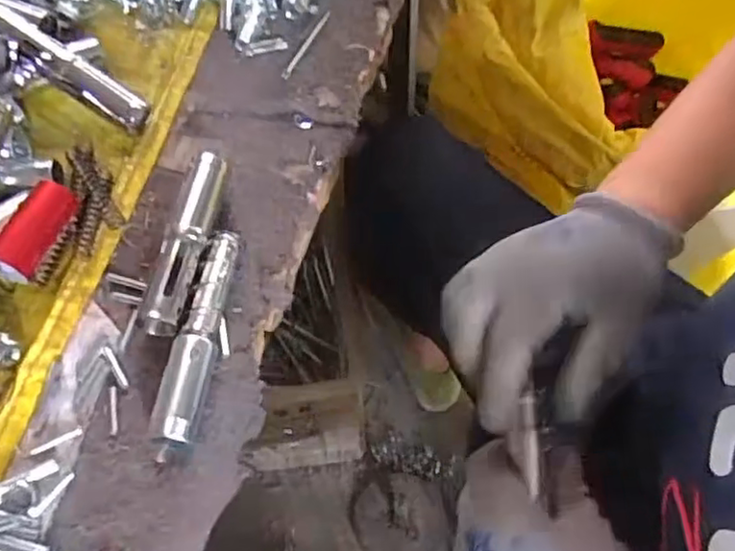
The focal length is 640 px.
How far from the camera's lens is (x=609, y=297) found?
315 millimetres

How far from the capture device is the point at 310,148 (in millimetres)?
473

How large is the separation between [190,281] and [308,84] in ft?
0.625

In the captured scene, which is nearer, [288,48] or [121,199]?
[121,199]

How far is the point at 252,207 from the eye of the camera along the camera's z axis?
45.2 centimetres

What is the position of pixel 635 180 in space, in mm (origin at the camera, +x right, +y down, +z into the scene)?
(152, -54, 360)

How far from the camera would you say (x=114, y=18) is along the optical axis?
0.558 meters

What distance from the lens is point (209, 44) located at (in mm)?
534

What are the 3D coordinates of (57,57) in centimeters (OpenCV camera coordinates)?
(-22.2, -15.7, 47.0)

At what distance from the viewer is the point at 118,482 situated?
35.6cm

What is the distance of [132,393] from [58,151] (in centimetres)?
21.3

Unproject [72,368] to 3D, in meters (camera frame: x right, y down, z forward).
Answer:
(-0.175, 0.055, 0.388)

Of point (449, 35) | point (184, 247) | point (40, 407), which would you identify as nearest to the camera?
point (40, 407)

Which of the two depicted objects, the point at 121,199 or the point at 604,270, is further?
the point at 121,199

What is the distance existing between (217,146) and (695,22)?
746 millimetres

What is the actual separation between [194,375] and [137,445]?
5.0cm

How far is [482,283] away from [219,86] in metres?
0.294

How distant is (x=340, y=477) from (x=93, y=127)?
62.0cm

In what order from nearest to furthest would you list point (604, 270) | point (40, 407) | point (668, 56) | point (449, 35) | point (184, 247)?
point (604, 270) < point (40, 407) < point (184, 247) < point (668, 56) < point (449, 35)

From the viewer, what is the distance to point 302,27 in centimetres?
53.9

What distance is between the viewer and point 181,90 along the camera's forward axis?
507 millimetres

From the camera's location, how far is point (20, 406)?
37.8cm

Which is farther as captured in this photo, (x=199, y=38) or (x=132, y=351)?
(x=199, y=38)
